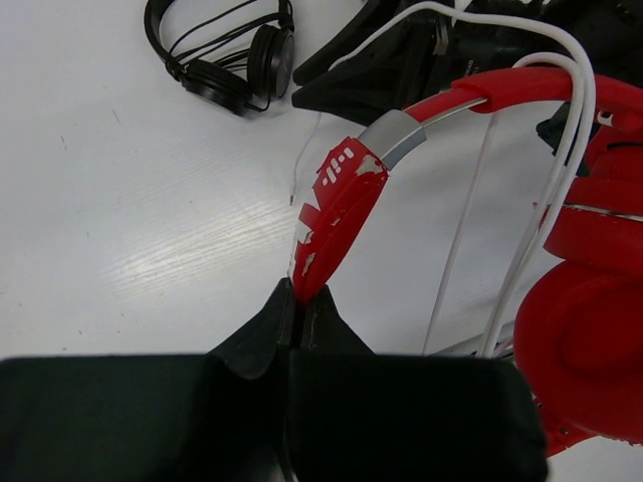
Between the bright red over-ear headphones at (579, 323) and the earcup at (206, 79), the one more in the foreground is the bright red over-ear headphones.
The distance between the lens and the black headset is 37 cm.
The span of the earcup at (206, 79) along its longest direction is 6 cm.
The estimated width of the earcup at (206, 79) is 3 cm.
